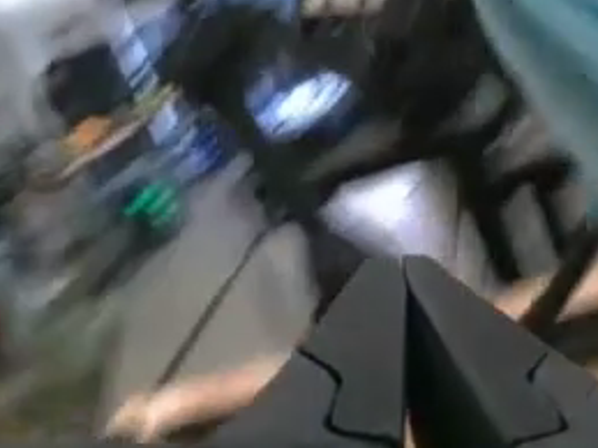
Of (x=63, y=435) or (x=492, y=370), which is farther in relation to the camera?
(x=63, y=435)

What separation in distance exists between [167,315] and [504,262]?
277.2cm

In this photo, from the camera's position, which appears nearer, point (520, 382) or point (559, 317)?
point (520, 382)

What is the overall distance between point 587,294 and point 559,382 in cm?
70.9

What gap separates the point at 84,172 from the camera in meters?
4.588

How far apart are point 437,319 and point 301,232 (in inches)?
23.55

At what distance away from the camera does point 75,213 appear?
4556 millimetres

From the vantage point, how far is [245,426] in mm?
63

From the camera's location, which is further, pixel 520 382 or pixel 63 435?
pixel 63 435

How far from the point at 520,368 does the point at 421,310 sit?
1.8 centimetres

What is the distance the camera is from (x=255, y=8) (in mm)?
606

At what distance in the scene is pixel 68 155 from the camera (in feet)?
15.012

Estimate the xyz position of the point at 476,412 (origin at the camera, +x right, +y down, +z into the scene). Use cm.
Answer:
(1.6, 1.7, 6.9)

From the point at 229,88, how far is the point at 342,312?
1.924ft

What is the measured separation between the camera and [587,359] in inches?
25.79

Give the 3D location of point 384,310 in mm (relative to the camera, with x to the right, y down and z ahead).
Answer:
(10, 10, 86)

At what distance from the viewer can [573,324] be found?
2.259 ft

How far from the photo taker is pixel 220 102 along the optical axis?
2.160 ft

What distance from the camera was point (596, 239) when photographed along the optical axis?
2.080ft

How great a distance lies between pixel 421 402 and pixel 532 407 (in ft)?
0.086

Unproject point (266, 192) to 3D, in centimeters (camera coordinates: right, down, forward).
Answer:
(-2.8, -2.9, 67.6)
